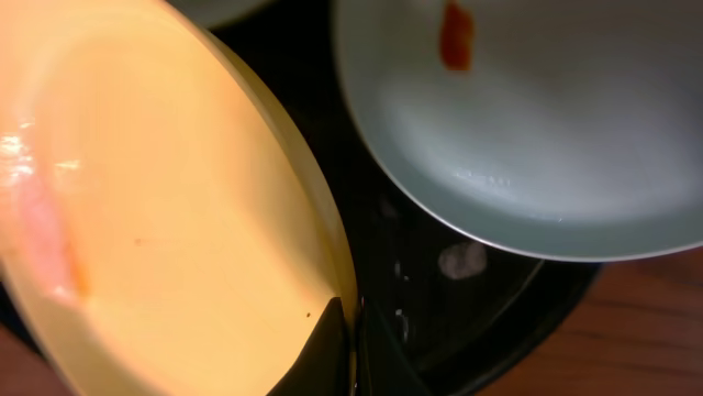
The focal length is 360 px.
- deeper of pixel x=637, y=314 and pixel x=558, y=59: Pixel x=637, y=314
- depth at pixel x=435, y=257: 182 millimetres
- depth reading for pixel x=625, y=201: 150 millimetres
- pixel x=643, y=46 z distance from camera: 135 millimetres
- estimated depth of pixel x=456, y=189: 163 millimetres
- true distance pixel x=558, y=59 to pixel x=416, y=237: 98 millimetres
